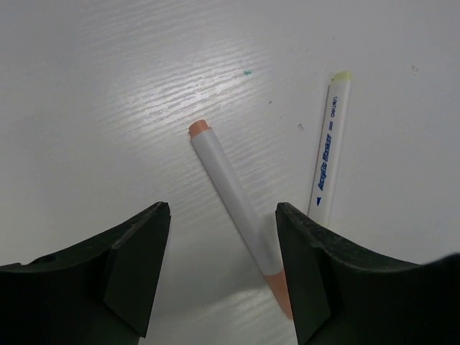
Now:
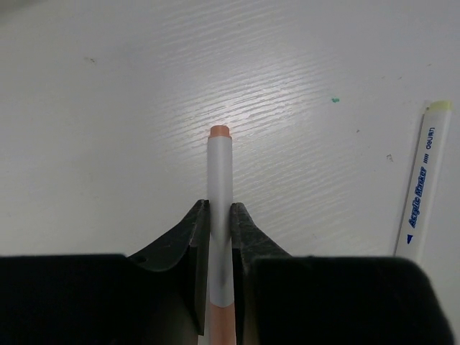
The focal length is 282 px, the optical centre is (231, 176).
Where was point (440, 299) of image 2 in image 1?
hidden
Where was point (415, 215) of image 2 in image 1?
[322, 179]
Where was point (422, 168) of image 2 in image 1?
[328, 135]
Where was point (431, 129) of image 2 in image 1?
[335, 98]
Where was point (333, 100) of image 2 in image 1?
[246, 72]
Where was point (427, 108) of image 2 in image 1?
[332, 80]
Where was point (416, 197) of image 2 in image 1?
[323, 162]
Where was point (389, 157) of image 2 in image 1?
[300, 126]
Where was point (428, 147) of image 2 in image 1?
[332, 115]
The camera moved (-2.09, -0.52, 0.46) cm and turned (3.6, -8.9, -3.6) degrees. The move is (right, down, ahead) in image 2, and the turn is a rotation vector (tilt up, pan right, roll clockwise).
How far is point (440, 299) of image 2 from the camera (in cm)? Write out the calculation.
In image 1: hidden, so can't triangulate
Depth by eye ~ 15.1 cm
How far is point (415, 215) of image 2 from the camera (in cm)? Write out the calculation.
In image 1: (322, 179)
Lens distortion: small
With the camera's turn undone = (322, 179) rotated by (-3.6, 8.9, 3.6) degrees = (373, 205)
Disparity in x = 373 - 415 = -42 px
Pixels from centre = 373 - 231 = 142 px
Depth = (focal length * move right - pixels from centre * move ahead) / disparity = (282 * (-2.09) - 142 * 0.46) / (-42) = (-589.38 - 65.32) / (-42) = -654.7 / (-42) = 15.6 cm
